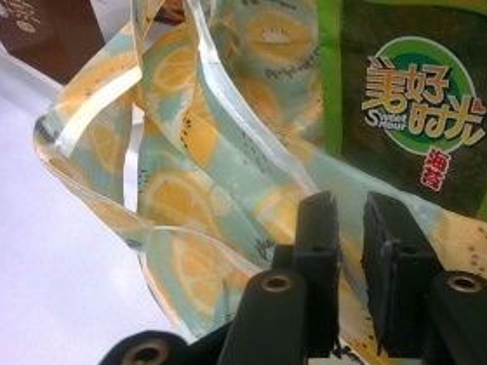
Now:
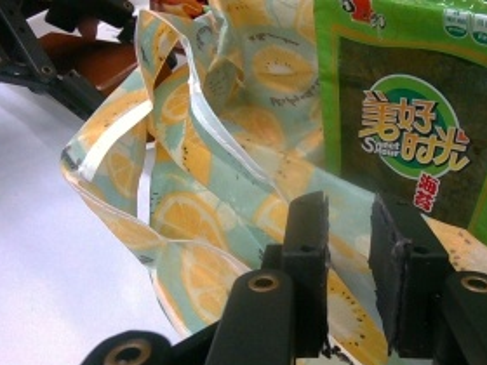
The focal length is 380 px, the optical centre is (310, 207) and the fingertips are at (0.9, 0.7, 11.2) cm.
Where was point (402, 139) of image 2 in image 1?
[410, 111]
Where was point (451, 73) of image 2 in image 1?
[469, 33]
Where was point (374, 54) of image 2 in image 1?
[381, 15]
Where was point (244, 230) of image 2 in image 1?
[240, 216]
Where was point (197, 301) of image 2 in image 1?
[190, 290]
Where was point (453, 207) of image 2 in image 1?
[464, 185]
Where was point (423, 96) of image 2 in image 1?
[435, 61]
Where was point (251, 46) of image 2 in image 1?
[244, 10]
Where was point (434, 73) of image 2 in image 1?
[449, 34]
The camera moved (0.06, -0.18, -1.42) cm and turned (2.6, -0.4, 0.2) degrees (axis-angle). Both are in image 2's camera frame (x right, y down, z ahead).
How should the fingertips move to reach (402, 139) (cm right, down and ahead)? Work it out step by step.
In image 1: (410, 111)
Lens distortion: small
Without the rotation = (410, 111) rotated by (-2.6, 0.4, -0.2) degrees = (411, 129)
Disparity in y = 129 - 139 = -10 px
Pixels from centre = 129 - 207 = -78 px
Depth = (focal length * move down - pixels from centre * move ahead) / disparity = (380 * (-0.18) - (-78) * (-1.42)) / (-10) = (-68.4 - 110.76) / (-10) = -179.16 / (-10) = 17.9 cm
Right of the camera = (x - centre x) * depth / focal length = (402 - 310) * 17.9 / 380 = 4.3 cm
Down from the camera = (y - centre y) * depth / focal length = (139 - 207) * 17.9 / 380 = -3.2 cm
From the fingertips = (right, down, depth) - fingertips = (4.3, -3.2, 17.9) - (0.9, 0.7, 11.2) = (3.4, -3.9, 6.7) cm
Would closing now pinch that exact spot? no
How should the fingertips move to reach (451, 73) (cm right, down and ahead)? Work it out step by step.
In image 1: (469, 33)
Lens distortion: small
Without the rotation = (469, 33) rotated by (-2.6, 0.4, -0.2) degrees = (468, 52)
Disparity in y = 52 - 73 = -21 px
Pixels from centre = 52 - 207 = -155 px
Depth = (focal length * move down - pixels from centre * move ahead) / disparity = (380 * (-0.18) - (-155) * (-1.42)) / (-21) = (-68.4 - 220.1) / (-21) = -288.5 / (-21) = 13.7 cm
Right of the camera = (x - centre x) * depth / focal length = (451 - 310) * 13.7 / 380 = 5.1 cm
Down from the camera = (y - centre y) * depth / focal length = (73 - 207) * 13.7 / 380 = -4.8 cm
From the fingertips = (right, down, depth) - fingertips = (5.1, -4.8, 13.7) - (0.9, 0.7, 11.2) = (4.2, -5.5, 2.5) cm
Would closing now pinch that exact spot? no
